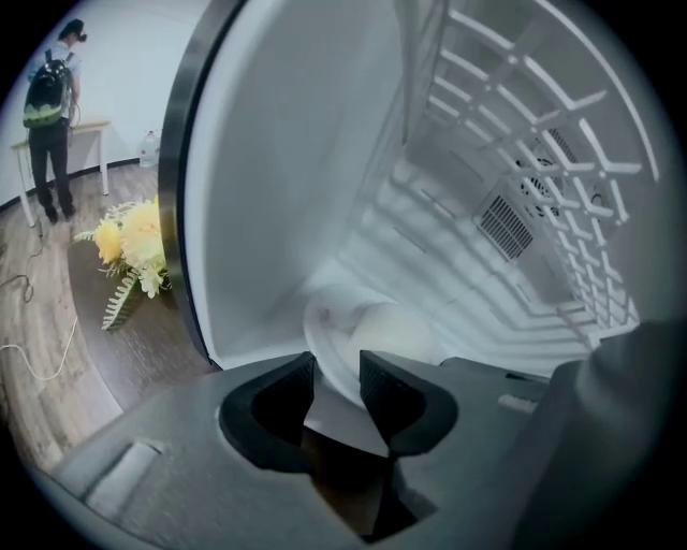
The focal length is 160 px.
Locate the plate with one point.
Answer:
[326, 322]

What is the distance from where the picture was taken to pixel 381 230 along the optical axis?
21.8 centimetres

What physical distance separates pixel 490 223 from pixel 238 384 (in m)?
0.29

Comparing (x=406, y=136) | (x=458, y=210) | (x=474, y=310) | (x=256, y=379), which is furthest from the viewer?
(x=474, y=310)

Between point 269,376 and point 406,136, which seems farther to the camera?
point 406,136

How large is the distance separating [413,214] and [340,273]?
0.12m

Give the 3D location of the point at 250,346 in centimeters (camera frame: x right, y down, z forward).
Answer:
(-5.8, 4.7, 9.2)

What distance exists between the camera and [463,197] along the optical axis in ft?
0.54

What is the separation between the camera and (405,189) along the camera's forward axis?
0.18 metres

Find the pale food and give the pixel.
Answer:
[395, 329]

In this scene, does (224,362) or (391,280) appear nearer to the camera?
(224,362)

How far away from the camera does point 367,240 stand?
23.0 centimetres

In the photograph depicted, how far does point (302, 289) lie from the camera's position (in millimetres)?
143

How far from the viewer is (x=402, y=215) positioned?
20.1cm

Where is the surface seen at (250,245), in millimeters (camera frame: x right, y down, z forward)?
(-31, -10, 52)

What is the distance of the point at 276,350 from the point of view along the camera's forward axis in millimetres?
102

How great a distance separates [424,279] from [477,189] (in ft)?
0.47

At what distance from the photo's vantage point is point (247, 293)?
0.07 meters

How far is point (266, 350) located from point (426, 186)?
23.8cm
